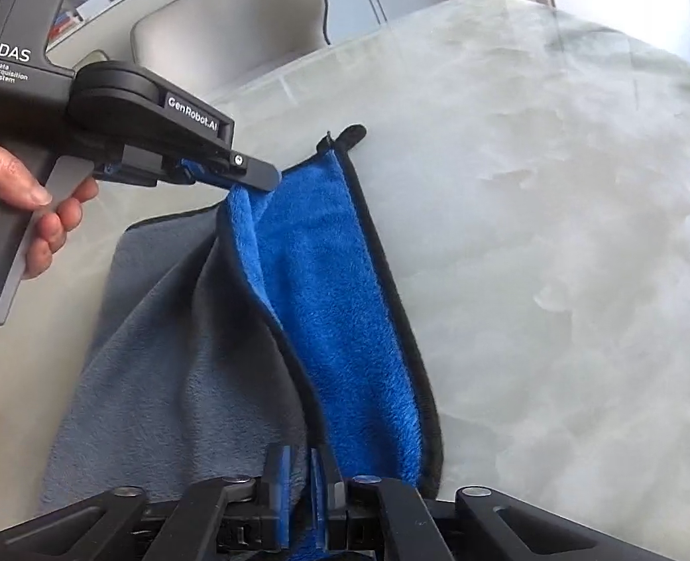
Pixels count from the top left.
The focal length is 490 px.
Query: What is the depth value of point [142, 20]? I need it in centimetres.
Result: 98.8 centimetres
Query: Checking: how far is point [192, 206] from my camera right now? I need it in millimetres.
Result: 398 millimetres
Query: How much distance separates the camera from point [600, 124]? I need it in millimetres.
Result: 286 millimetres
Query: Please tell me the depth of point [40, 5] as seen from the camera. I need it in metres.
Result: 0.183 metres
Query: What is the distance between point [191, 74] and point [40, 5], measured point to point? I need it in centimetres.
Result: 94.3 centimetres
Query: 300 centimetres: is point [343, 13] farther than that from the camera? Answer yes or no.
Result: No
